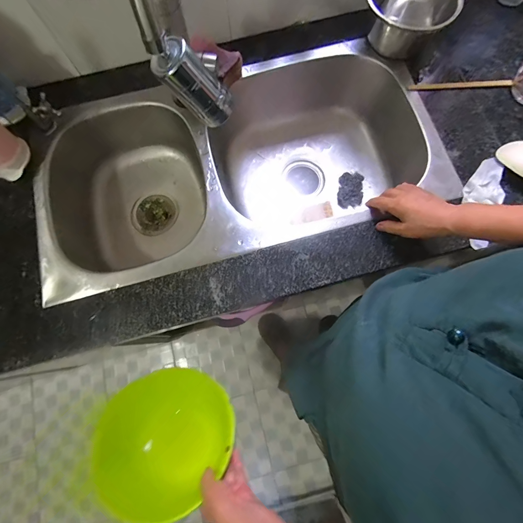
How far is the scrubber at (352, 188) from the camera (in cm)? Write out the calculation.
Opposite edges: (347, 172), (347, 208)
Real size: about 8.9 cm
Size in the image = 208 - 172 = 36 px
Focal length: about 290 px
Distance = focal length * real size / size in the image = 290 * 8.9 / 36 = 71.7 cm
